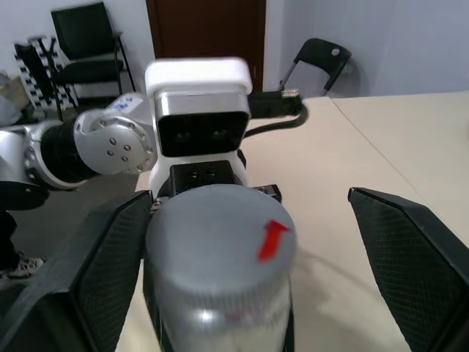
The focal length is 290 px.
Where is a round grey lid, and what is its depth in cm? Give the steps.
Pixel: (212, 247)
Opposite edges: (147, 250), (295, 230)
Span in pixels = sqrt((295 - 147)^2 + (250 - 230)^2) = 149 px
Physical span ≈ 4.6 cm
Depth = focal length * physical span / span in pixels = 290 * 4.6 / 149 = 9.0 cm
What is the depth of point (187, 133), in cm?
13.4
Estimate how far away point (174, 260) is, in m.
0.08
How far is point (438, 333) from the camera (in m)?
0.06
